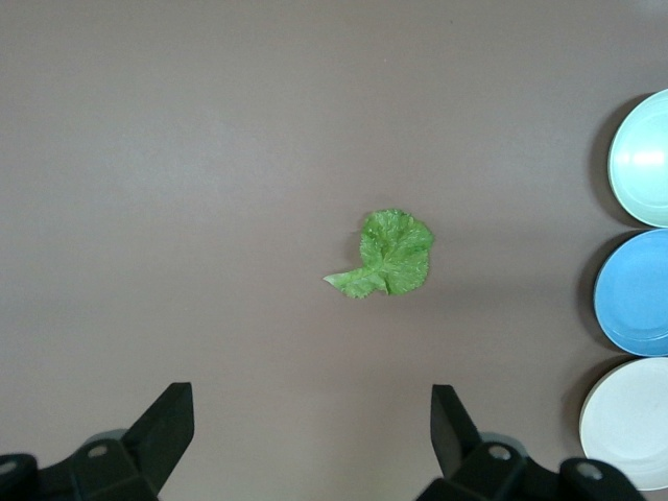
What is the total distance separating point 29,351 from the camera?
24.68 inches

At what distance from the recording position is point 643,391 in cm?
63.6

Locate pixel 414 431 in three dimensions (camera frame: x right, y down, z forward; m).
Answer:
(0.126, 0.287, 0.654)

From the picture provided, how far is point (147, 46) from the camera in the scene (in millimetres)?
565

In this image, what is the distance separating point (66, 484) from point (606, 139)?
2.346 feet

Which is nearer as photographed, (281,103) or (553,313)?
(281,103)

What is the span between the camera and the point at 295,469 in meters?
0.661

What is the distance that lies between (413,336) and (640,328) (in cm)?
35.2

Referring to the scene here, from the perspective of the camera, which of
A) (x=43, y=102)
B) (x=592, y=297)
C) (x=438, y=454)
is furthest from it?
(x=592, y=297)

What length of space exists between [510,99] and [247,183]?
401mm

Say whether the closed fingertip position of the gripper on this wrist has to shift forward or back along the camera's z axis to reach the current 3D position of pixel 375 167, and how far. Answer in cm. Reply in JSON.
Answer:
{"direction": "forward", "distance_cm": 42.9}

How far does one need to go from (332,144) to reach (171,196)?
249 millimetres

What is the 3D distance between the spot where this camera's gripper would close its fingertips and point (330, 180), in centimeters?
46.4

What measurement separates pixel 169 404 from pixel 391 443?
60.1cm

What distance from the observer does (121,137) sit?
582 mm

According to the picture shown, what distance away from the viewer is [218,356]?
63.1 cm

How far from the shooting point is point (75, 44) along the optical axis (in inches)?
22.16

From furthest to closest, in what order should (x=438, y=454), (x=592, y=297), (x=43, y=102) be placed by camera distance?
(x=592, y=297) → (x=43, y=102) → (x=438, y=454)

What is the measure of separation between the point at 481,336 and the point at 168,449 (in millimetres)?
580

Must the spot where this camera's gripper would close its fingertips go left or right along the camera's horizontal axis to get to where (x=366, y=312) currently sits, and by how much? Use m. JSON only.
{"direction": "right", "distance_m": 0.056}

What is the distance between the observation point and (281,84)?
57.5cm

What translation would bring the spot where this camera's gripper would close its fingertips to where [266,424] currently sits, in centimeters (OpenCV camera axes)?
(-10.3, 21.0, 48.5)

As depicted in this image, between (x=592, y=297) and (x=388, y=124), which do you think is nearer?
(x=388, y=124)

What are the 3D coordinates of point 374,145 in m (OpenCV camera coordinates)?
(0.054, -0.159, 0.589)

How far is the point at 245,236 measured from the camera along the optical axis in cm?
60.5

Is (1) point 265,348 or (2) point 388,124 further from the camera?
(1) point 265,348

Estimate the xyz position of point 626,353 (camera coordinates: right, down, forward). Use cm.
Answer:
(46.2, 15.7, 64.0)
